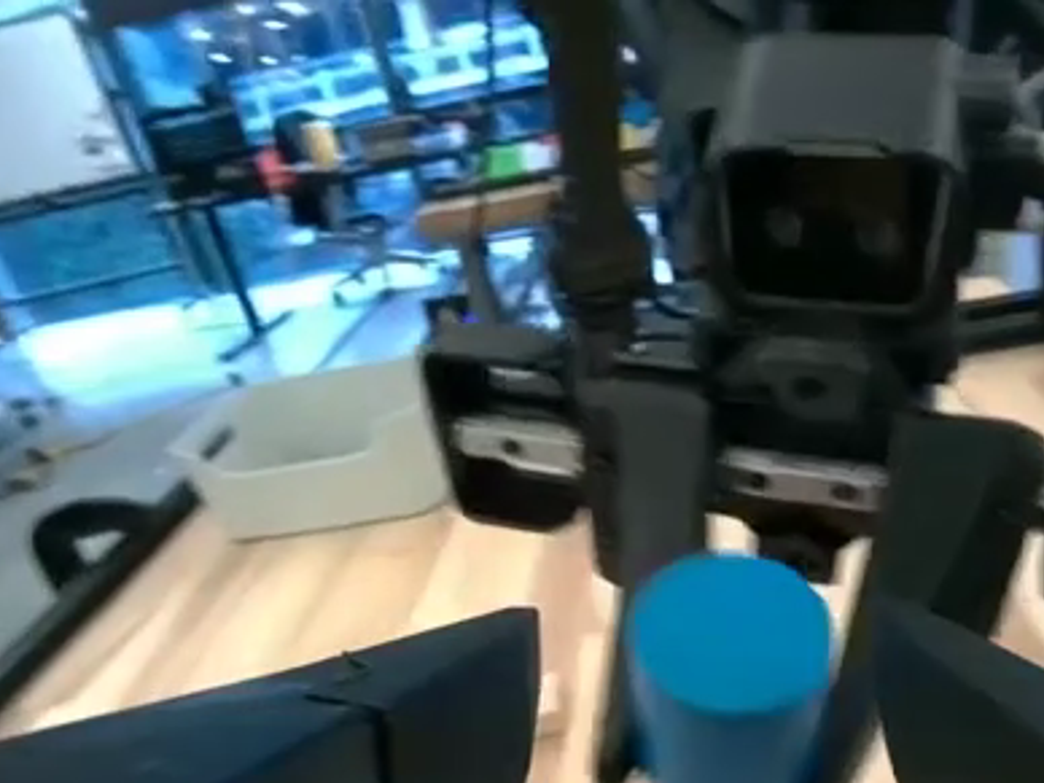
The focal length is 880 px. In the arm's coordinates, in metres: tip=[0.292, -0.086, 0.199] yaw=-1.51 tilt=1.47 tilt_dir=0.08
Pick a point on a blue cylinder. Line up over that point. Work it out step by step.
Blue cylinder: pixel (730, 633)
Where the gripper would land: (714, 719)
Offset right in the picture ≈ 0.004 m
Offset up in the picture ≈ 0.013 m
Picture right, in the arm's axes = (cos(yaw), sin(yaw)) = (cos(-1.51), sin(-1.51)) = (0.061, -0.998)
Picture up, in the arm's axes = (-sin(yaw), cos(yaw)) = (0.998, 0.061)
Move = offset right × picture right + offset up × picture up = 0.004 × (0.061, -0.998) + 0.013 × (0.998, 0.061) = (0.013, -0.003) m
Target = tip + move = (0.292, -0.086) + (0.013, -0.003) = (0.305, -0.089) m
Distance to move = √(0.013² + (-0.003)²) = 0.013 m
Already lined up (within 0.02 m)? 0.013 < 0.02, so yes
